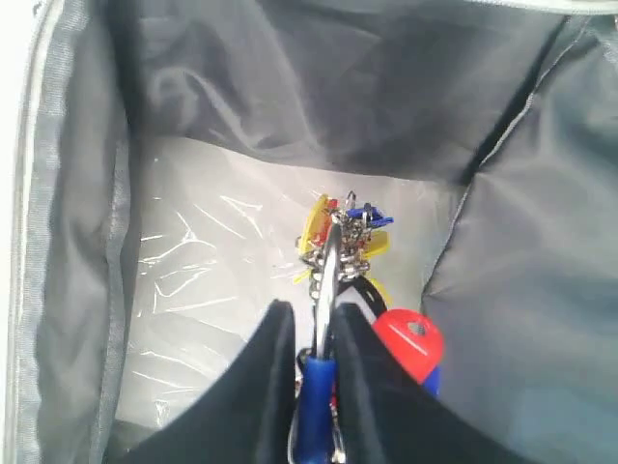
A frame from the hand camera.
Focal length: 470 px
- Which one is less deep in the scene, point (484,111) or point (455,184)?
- Point (484,111)
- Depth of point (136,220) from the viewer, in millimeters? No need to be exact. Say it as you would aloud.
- Two hundred sixty millimetres
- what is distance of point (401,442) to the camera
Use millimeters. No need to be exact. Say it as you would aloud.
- Sixty-three millimetres
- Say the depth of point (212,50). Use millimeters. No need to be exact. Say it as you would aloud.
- Two hundred twenty-six millimetres
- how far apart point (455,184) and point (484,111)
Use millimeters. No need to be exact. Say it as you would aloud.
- Forty-seven millimetres
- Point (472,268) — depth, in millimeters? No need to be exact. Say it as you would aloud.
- Two hundred thirty-nine millimetres
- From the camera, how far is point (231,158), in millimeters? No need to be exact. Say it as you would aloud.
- Two hundred ninety-two millimetres
